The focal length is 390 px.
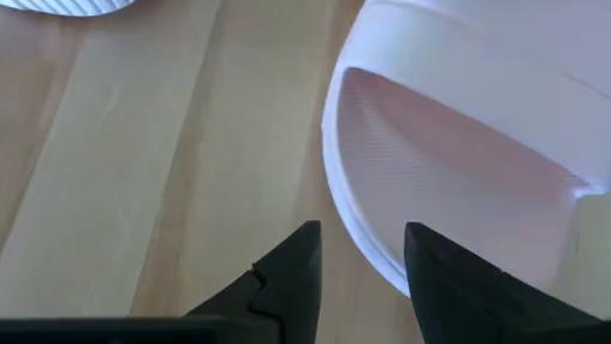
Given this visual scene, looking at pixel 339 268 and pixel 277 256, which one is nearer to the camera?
pixel 277 256

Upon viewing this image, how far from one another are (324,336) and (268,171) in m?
0.066

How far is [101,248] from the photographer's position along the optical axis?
143mm

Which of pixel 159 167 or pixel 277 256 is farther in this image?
pixel 159 167

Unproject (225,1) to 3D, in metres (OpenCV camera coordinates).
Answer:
(-0.034, -0.074, 0.170)

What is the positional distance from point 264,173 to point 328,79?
1.95 inches

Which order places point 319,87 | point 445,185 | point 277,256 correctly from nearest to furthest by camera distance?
point 277,256, point 445,185, point 319,87

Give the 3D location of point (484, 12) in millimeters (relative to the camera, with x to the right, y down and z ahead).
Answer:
(55, -49, 115)

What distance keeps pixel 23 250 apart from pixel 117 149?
0.046 metres

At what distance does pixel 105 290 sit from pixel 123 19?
0.106 m

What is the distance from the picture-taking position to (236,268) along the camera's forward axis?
14.7cm

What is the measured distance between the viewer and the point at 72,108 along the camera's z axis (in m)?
0.152

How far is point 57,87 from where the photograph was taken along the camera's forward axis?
6.03 inches

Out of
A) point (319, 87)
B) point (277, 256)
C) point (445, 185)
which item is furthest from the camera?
point (319, 87)

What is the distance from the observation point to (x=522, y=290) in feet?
0.211

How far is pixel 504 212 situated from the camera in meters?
0.139

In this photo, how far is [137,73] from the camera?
158 millimetres

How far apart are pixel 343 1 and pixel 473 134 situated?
0.086m

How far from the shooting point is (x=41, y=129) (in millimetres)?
149

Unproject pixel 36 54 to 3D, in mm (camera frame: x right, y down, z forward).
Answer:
(-103, -45, 155)

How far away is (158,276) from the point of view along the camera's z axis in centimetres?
14.3

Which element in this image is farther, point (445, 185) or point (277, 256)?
point (445, 185)

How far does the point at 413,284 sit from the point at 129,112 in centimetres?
12.3
